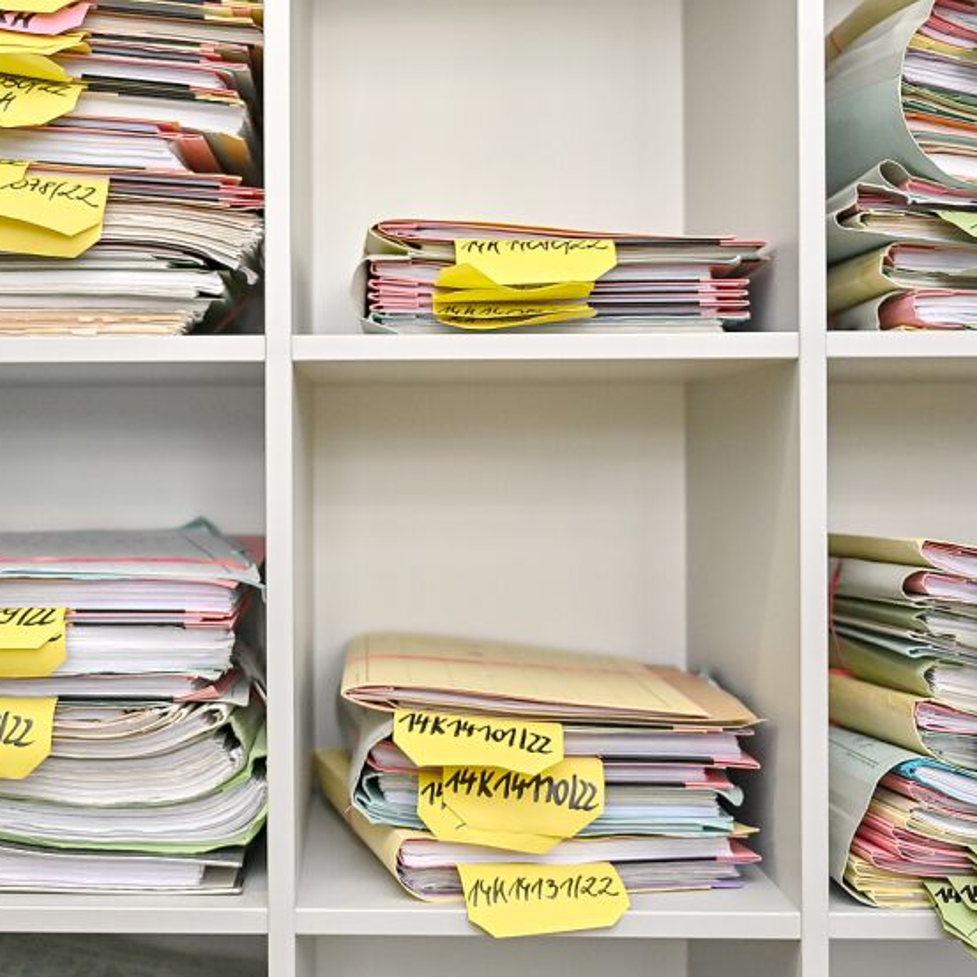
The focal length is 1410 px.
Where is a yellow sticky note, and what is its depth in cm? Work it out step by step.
Pixel: (513, 801)
Opposite edges: (417, 802), (603, 799)
Size in the image = sqrt((603 - 417)^2 + (802 - 799)^2) = 186 px
Actual size: about 11.6 cm
Distance from the camera = focal length * actual size / size in the image = 1410 * 11.6 / 186 = 87.9 cm
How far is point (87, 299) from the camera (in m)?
0.909
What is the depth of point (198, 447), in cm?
111.5
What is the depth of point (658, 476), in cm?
111.9
